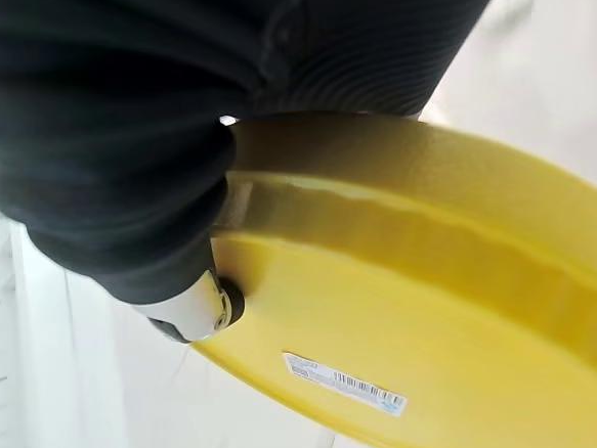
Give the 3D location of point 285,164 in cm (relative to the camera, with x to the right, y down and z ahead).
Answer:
(-0.3, -1.4, 7.8)

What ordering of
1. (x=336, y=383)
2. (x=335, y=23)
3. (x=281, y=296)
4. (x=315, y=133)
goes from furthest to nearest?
(x=336, y=383) → (x=281, y=296) → (x=315, y=133) → (x=335, y=23)

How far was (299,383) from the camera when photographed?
182 millimetres

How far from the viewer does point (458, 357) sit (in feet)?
0.367

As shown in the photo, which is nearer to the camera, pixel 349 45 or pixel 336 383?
pixel 349 45

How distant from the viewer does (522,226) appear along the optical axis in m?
0.062

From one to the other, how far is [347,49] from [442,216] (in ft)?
0.129

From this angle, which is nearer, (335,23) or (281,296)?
(335,23)

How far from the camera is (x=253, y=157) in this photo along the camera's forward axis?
0.268 ft

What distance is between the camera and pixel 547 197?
0.226 ft

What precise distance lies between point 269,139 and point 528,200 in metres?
0.059

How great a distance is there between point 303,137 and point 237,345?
0.417ft

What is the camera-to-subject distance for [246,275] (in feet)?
0.374

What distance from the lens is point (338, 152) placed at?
79 mm

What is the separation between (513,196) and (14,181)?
8.7 centimetres

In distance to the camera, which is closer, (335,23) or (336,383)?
(335,23)

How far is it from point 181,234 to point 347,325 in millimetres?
76

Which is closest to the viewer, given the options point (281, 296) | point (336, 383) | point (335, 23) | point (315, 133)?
point (335, 23)

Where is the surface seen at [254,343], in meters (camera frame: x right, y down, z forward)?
(-0.022, 0.060, 0.158)

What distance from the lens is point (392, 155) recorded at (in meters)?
0.077

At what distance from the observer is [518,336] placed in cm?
6.1

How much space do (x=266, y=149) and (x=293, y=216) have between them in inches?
0.80

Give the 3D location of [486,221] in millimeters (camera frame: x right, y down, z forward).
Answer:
(35, 0, 61)
